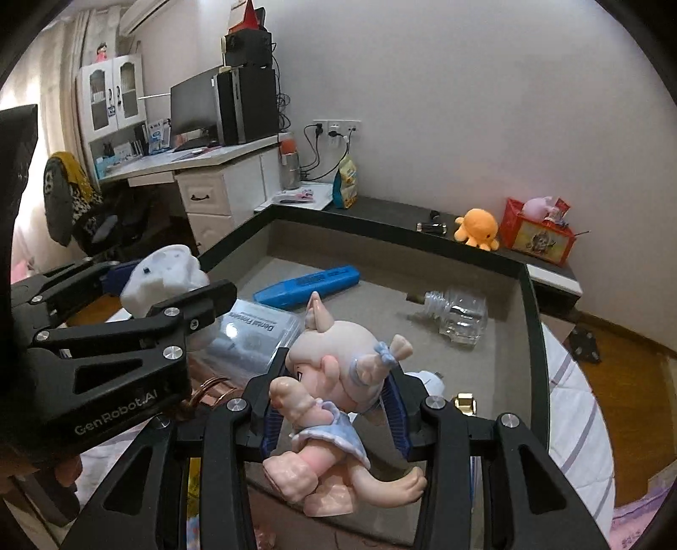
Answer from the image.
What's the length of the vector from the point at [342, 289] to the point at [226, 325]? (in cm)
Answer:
11.7 cm.
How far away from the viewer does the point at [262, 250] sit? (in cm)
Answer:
28.5 cm.
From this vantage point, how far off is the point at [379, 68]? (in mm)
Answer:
816 mm.
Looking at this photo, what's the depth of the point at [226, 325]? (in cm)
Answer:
17.4 cm.
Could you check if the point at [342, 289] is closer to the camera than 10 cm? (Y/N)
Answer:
N.
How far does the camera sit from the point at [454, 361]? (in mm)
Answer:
185 mm.
